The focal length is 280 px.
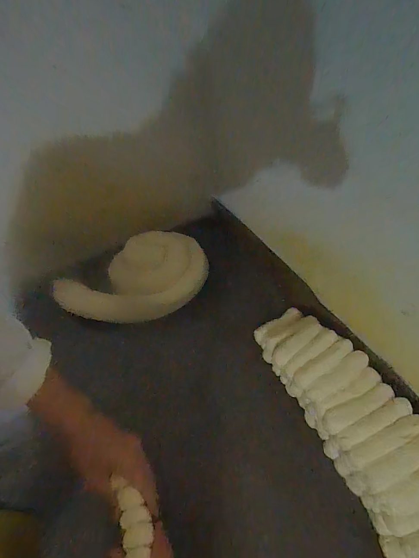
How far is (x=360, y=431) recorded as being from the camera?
0.405m

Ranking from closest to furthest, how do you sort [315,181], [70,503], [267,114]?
[267,114], [70,503], [315,181]

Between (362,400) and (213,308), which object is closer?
(362,400)

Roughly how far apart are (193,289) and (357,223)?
1.338 ft

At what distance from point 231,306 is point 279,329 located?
0.153 m

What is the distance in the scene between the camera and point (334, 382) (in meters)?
0.455

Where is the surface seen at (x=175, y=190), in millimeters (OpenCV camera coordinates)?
(-81, -211, 670)

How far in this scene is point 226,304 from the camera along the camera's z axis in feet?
2.321

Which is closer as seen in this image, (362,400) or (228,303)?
(362,400)

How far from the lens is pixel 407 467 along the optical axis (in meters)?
0.368

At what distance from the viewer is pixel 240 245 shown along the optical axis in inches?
28.18

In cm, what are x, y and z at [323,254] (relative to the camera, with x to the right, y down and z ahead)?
(31.4, -6.7, 77.7)

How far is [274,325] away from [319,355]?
0.435 feet

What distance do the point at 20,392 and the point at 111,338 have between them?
11.95 inches

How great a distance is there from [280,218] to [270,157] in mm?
243

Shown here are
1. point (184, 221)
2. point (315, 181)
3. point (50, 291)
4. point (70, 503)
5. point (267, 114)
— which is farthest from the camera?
point (184, 221)

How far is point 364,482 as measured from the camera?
38.3cm

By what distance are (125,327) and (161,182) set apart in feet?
1.158

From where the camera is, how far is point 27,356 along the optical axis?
1.236 ft

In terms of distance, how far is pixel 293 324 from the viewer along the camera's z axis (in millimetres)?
587

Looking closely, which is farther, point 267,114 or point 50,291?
point 50,291

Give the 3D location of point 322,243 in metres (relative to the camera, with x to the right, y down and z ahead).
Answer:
(0.299, -0.093, 0.751)

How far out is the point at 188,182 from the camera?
2.082 ft
